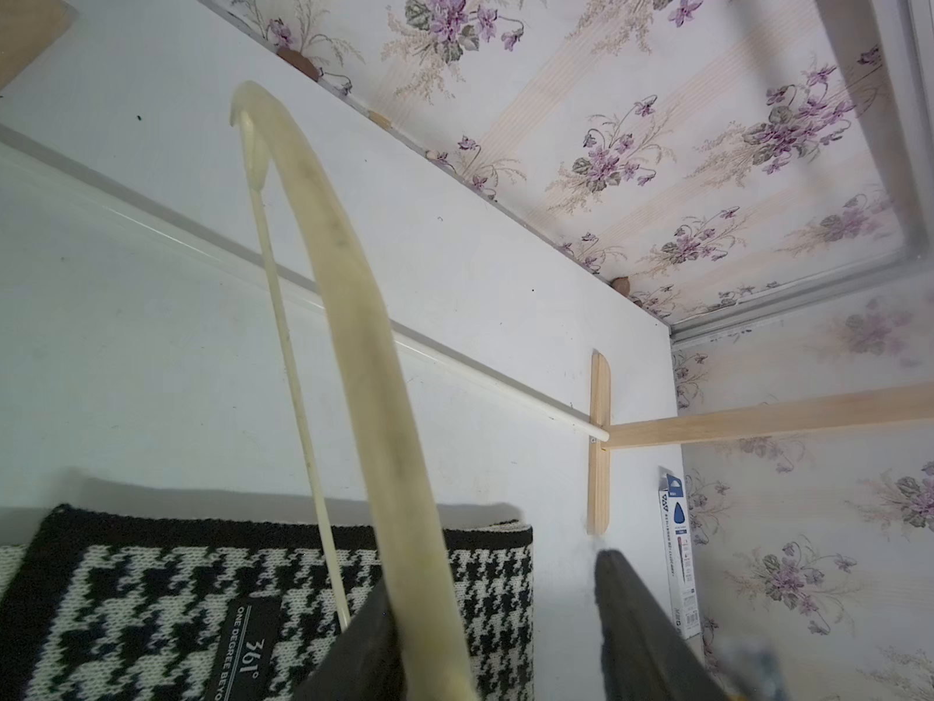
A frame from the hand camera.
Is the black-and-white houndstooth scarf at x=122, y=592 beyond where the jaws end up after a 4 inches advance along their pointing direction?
no
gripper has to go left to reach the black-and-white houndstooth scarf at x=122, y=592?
yes
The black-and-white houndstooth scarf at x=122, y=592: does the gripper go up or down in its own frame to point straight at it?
down
